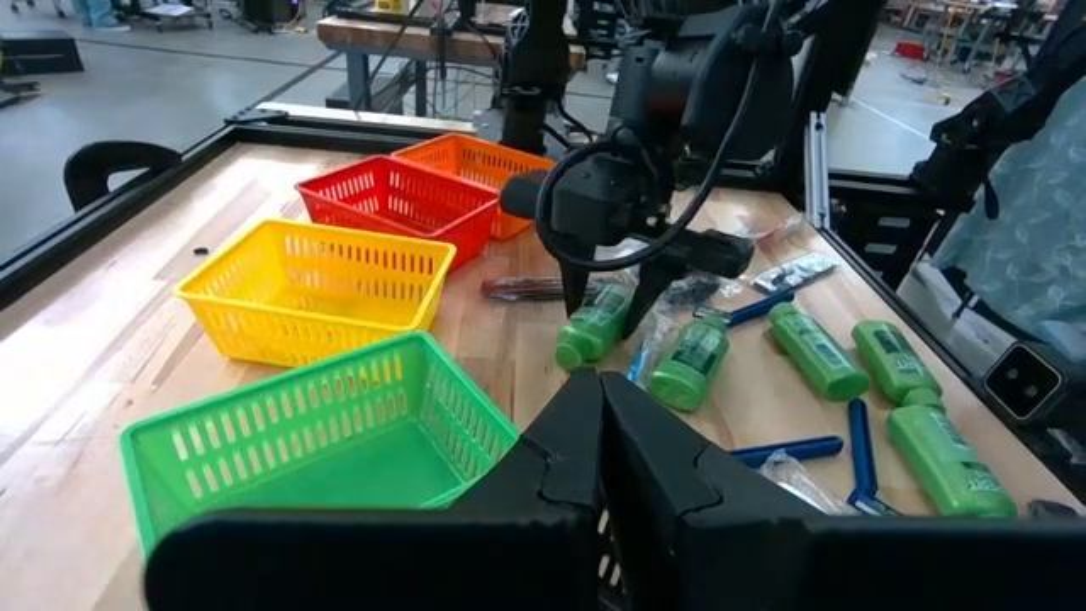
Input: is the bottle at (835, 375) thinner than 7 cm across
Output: Yes.
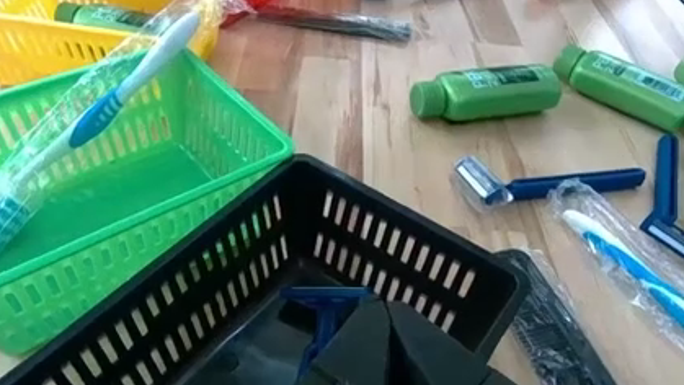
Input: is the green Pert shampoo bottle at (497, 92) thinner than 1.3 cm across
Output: No.
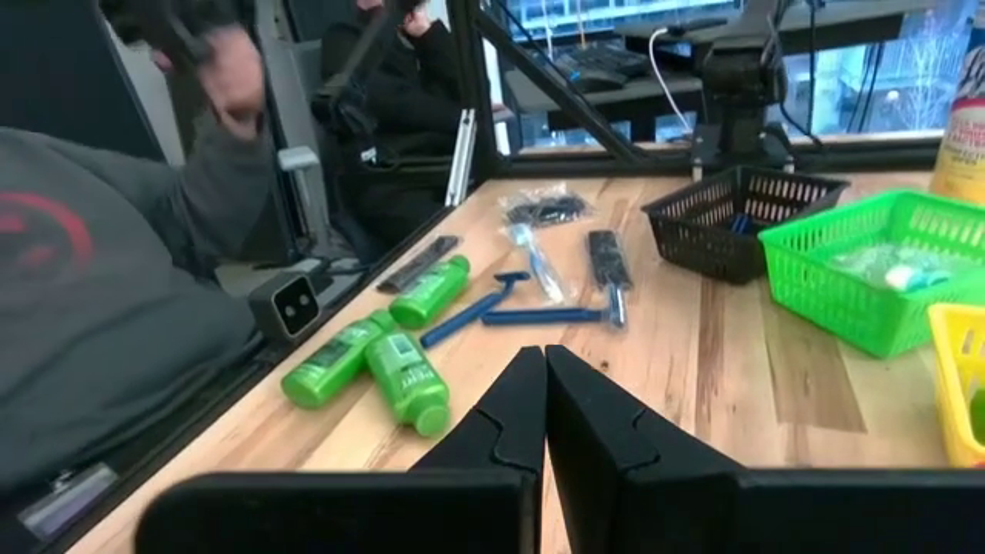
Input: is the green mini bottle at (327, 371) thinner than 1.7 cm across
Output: No.
